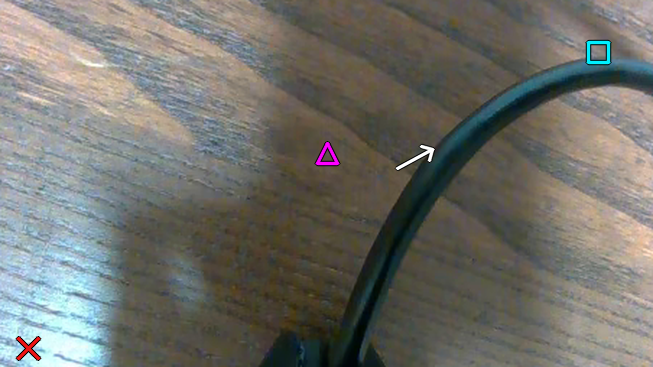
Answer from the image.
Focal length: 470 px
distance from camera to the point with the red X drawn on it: 8.9cm
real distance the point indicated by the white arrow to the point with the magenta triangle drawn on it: 2.3cm
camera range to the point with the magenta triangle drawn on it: 9.8cm
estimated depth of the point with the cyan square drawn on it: 10.8cm
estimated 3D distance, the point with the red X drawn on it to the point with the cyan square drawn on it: 13.7cm
